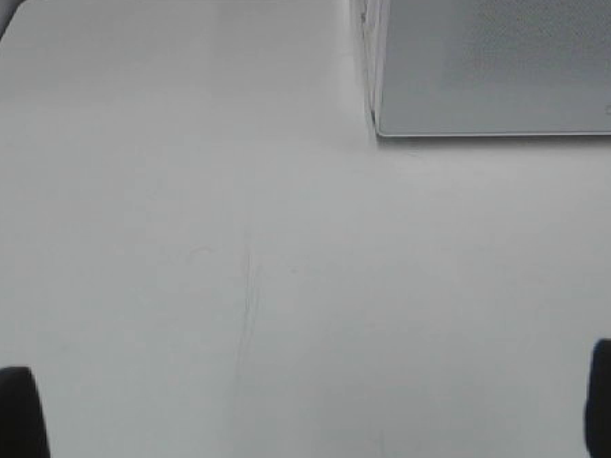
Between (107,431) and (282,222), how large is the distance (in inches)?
7.34

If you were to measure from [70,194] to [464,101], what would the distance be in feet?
1.000

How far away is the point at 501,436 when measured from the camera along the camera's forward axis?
0.380 metres

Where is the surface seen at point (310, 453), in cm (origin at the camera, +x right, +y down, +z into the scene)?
(0.3, 12.5, 37.5)

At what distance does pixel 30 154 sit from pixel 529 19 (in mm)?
390

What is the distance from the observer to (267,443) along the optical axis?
0.380 meters

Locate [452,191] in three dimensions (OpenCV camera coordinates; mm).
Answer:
(111, -28, 510)

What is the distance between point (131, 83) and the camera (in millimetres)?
606

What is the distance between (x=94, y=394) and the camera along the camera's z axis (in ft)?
1.320

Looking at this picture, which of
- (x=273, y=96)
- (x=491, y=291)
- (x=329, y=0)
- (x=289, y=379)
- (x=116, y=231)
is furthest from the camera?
(x=329, y=0)

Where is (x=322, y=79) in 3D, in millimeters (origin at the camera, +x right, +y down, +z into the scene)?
(15, -134, 606)

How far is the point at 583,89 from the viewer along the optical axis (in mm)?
495

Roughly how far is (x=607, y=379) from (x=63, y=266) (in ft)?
1.366

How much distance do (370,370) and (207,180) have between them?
20.3 centimetres

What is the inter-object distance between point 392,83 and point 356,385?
0.220 m

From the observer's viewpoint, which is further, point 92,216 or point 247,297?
point 92,216

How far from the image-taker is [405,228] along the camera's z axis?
19.16 inches

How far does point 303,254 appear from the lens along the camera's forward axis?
18.58 inches

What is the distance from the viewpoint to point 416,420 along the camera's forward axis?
1.270ft

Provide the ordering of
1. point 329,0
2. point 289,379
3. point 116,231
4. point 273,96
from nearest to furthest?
point 289,379
point 116,231
point 273,96
point 329,0

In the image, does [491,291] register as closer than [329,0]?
Yes

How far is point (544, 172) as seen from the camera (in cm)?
52.1
